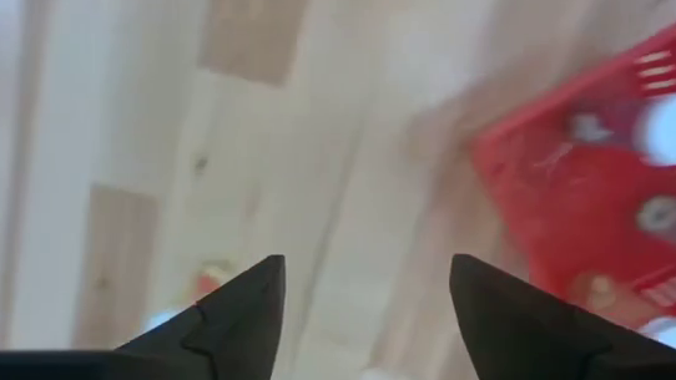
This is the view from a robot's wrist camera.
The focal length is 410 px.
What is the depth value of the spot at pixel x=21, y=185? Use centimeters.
It's 21.8 cm away.

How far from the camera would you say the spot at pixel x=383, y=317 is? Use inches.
I'd estimate 9.3 in.

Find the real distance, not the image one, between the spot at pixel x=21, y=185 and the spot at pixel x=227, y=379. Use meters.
My estimate is 0.222 m.

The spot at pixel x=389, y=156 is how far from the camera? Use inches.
The camera is 8.5 in from the spot at pixel x=389, y=156.

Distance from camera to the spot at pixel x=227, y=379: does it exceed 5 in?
no

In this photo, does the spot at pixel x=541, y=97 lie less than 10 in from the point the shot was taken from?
yes

